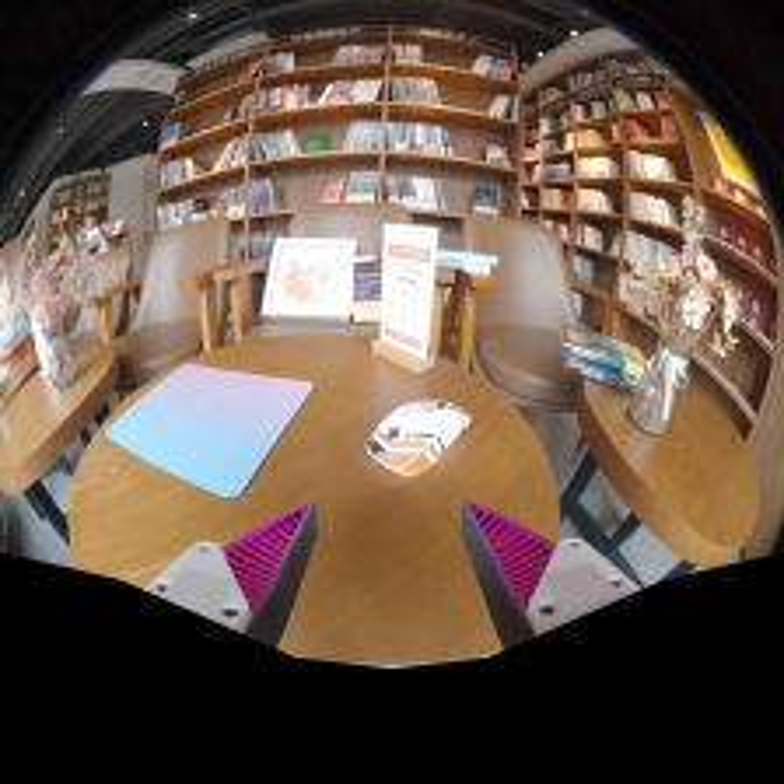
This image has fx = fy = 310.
To fit around the small white mouse at (411,435), the fingers should spread 6 centimetres.
The Euclidean distance from the white sign at (411,250) to the small white mouse at (411,435) measures 26 centimetres.
